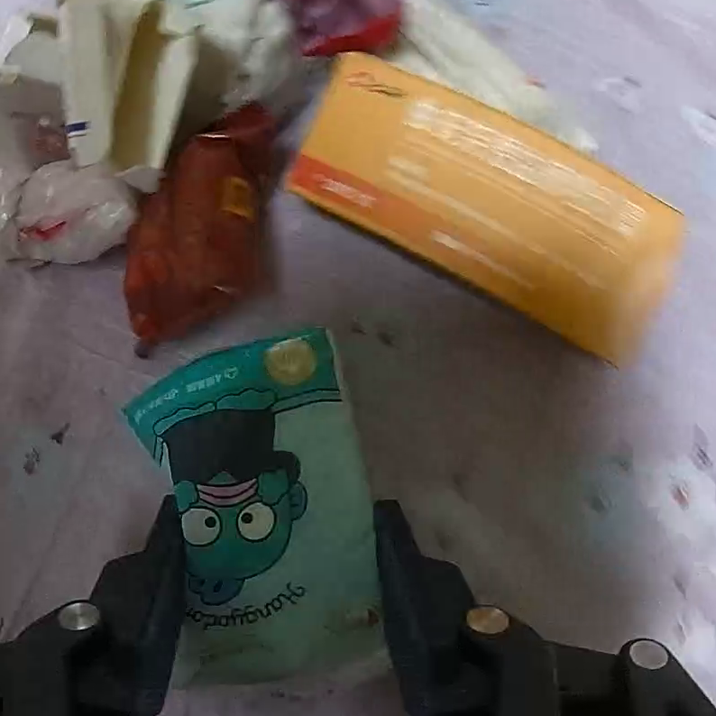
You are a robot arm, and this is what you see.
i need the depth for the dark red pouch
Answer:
Depth: 139 mm.
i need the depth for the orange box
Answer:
Depth: 117 mm.
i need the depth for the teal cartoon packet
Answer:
Depth: 101 mm.
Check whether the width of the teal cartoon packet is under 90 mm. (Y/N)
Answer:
Y
